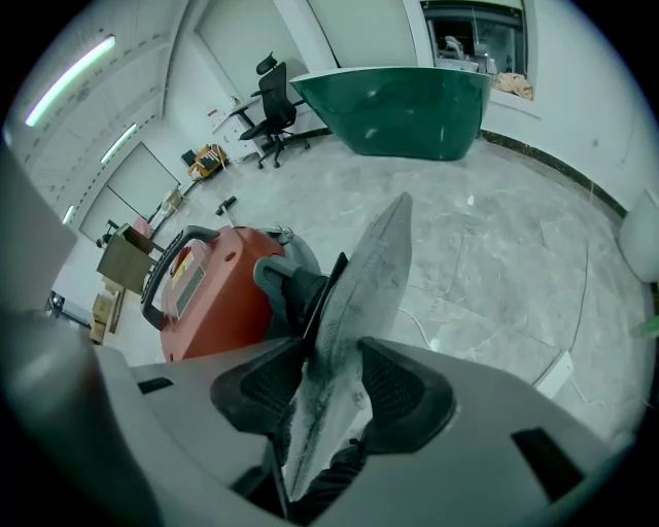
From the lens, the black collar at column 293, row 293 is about 0.5 ft away.
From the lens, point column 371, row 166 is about 2.9 ft away.
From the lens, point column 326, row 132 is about 5.0 ft away.
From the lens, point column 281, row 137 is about 5.6 ft away.
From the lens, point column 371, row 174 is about 2.8 ft away.
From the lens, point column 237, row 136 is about 5.1 ft away.
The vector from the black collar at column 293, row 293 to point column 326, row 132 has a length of 7.0 ft.
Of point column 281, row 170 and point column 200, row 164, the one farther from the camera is point column 200, row 164.
